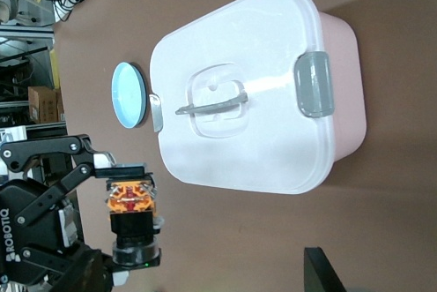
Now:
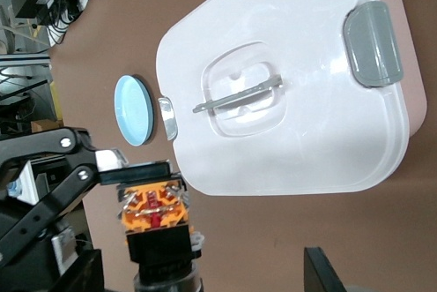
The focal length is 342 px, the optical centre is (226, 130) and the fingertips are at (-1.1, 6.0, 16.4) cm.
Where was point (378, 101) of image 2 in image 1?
[313, 128]
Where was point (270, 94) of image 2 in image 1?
[238, 108]
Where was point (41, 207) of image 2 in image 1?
[54, 189]
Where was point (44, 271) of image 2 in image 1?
[52, 232]
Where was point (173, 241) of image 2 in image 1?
[141, 221]
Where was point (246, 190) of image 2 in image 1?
[214, 183]
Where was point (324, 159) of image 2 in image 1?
[273, 166]
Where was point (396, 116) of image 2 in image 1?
[325, 141]
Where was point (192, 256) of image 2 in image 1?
[153, 232]
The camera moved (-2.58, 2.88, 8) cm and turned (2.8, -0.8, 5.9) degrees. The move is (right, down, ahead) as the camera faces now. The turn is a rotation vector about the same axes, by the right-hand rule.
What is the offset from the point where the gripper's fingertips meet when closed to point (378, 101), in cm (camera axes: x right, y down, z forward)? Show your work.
In image 1: (313, 128)
Lens distortion: small
Corrected for the turn = (313, 128) rotated by (-2.8, 0.8, -5.9) degrees = (318, 135)
Disparity in x = 318 − 378 = -60 px
Pixels from centre = 318 − 226 = 92 px
Depth = (focal length × move right − pixels from centre × move ahead) ÷ disparity = (342 × (-2.58) − 92 × 8) ÷ (-60) = (-882.36 − 736) ÷ (-60) = -1618.36 ÷ (-60) = 27.0 cm
Right of the camera = (x − centre x) × depth ÷ focal length = (378 − 226) × 27.0 ÷ 342 = 12.0 cm
Down from the camera = (y − centre y) × depth ÷ focal length = (101 − 130) × 27.0 ÷ 342 = -2.3 cm
Offset = (right, down, depth) − fingertips = (12.0, -2.3, 27.0) − (-1.1, 6.0, 16.4) = (13.1, -8.3, 10.6) cm
Would closing now pinch that exact spot? no
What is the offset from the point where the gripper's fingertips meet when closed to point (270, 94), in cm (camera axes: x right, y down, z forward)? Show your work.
In image 1: (238, 108)
Lens distortion: small
Corrected for the turn = (238, 108) rotated by (-2.8, 0.8, -5.9) degrees = (241, 123)
Disparity in x = 241 − 270 = -29 px
Pixels from centre = 241 − 226 = 15 px
Depth = (focal length × move right − pixels from centre × move ahead) ÷ disparity = (342 × (-2.58) − 15 × 8) ÷ (-29) = (-882.36 − 120) ÷ (-29) = -1002.36 ÷ (-29) = 34.6 cm
Right of the camera = (x − centre x) × depth ÷ focal length = (270 − 226) × 34.6 ÷ 342 = 4.5 cm
Down from the camera = (y − centre y) × depth ÷ focal length = (94 − 130) × 34.6 ÷ 342 = -3.6 cm
Offset = (right, down, depth) − fingertips = (4.5, -3.6, 34.6) − (-1.1, 6.0, 16.4) = (5.6, -9.6, 18.2) cm
Would closing now pinch that exact spot? no
